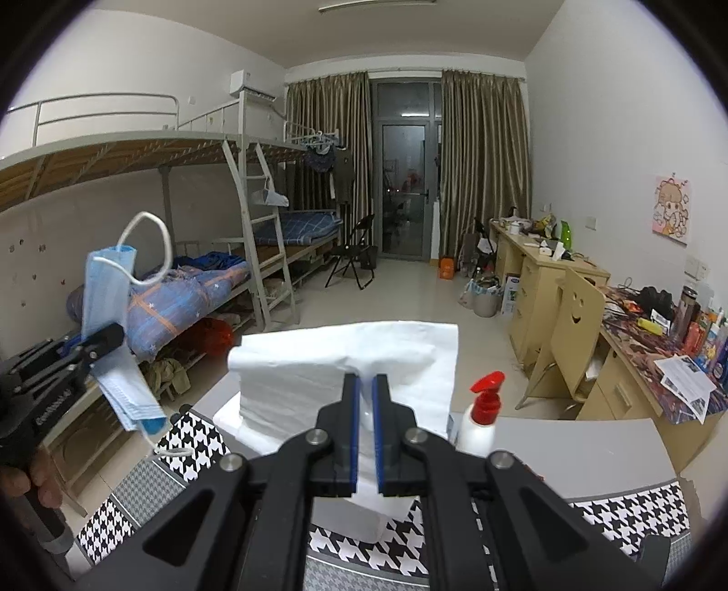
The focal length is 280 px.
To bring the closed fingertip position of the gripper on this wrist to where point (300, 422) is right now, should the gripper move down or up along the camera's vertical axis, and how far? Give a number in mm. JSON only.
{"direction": "down", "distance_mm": 22}

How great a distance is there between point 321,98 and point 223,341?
3435 millimetres

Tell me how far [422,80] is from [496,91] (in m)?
0.98

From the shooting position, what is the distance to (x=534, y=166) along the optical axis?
8.557ft

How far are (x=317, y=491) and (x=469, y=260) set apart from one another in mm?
3336

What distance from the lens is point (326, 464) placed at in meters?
0.07

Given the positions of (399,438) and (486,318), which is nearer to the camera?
(399,438)

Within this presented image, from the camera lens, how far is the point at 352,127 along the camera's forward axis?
3.11 meters

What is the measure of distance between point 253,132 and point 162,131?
2339 mm

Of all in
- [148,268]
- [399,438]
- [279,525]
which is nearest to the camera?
[279,525]

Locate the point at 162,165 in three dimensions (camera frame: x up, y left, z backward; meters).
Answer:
(1.215, 1.699, -1.644)

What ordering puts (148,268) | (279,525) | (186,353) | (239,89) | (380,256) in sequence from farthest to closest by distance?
(380,256) > (239,89) > (148,268) > (186,353) > (279,525)

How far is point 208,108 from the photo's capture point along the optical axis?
2.00 meters

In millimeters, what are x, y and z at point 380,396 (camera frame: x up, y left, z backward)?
(-33, -6, -103)

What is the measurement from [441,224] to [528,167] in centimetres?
142.9

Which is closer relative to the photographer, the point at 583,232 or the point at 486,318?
the point at 583,232

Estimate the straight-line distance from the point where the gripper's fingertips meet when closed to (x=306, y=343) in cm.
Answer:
3.5

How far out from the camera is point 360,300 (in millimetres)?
2672

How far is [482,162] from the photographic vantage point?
2923mm

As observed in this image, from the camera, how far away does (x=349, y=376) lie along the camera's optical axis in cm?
11.6

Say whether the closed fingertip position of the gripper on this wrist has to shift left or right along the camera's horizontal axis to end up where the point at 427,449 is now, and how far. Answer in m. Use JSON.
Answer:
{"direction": "right", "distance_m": 0.017}

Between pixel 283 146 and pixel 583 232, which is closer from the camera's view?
pixel 583 232

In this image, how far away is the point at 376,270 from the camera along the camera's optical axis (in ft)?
11.50

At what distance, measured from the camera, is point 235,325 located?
2005 mm

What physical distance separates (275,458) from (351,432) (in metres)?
0.03

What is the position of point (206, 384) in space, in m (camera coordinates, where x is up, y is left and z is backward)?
(-0.473, 0.993, -1.512)

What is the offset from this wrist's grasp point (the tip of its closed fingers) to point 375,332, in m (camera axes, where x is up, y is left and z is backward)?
(0.026, -0.004, -0.004)
